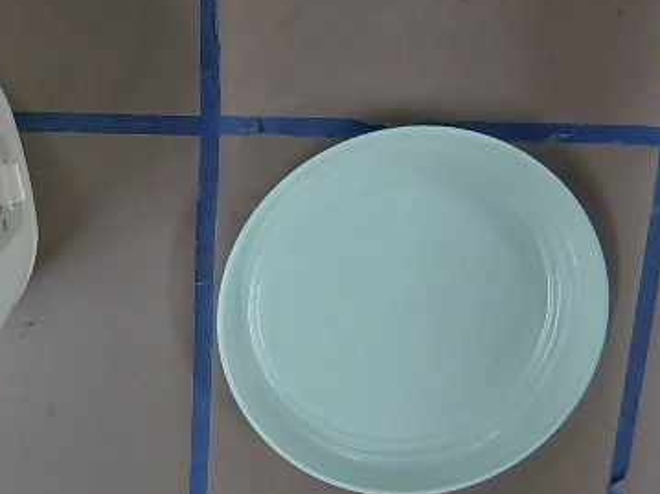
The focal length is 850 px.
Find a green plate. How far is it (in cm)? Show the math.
Position in the image: (412, 300)
Edges: (219, 311), (607, 311)
Span in the image = 607 - 219 = 388 px
Real span ≈ 20.3 cm
Depth = focal length × real span / span in the image = 850 × 20.3 / 388 = 44.5 cm
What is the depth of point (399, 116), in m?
0.439
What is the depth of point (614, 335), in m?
0.466
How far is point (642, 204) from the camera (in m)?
0.449
